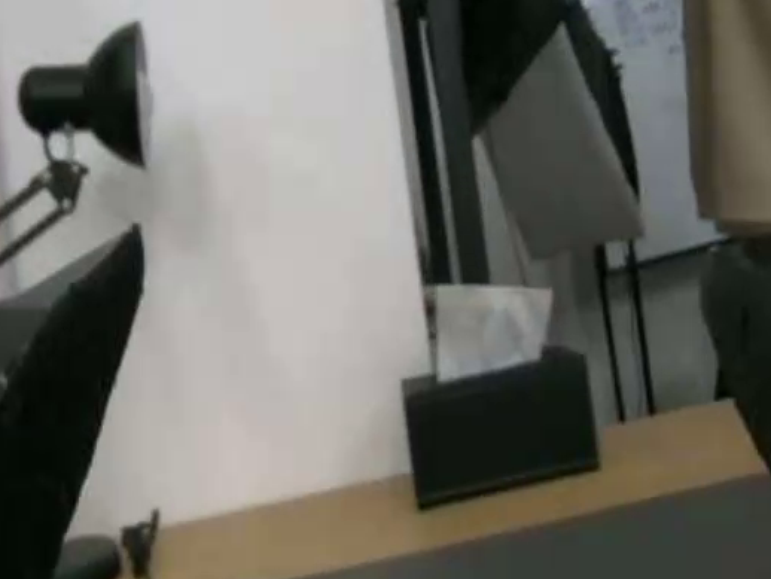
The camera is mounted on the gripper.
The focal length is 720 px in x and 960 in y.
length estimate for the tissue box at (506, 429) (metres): 0.192
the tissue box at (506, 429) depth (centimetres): 75.2
